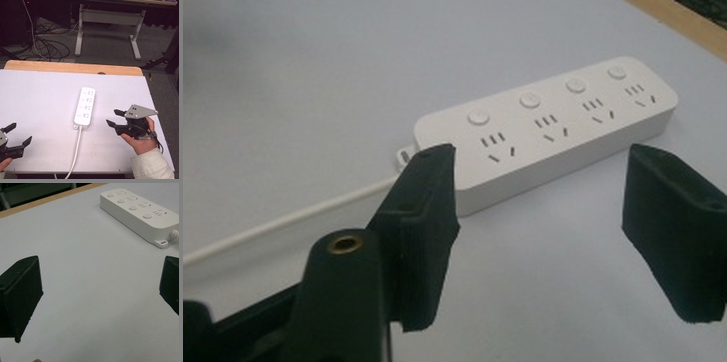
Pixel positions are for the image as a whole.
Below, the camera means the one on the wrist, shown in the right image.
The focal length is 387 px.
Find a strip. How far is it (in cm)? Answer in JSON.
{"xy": [548, 135], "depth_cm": 26.3}
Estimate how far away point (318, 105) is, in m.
0.305
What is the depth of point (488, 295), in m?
0.222
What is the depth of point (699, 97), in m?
0.356
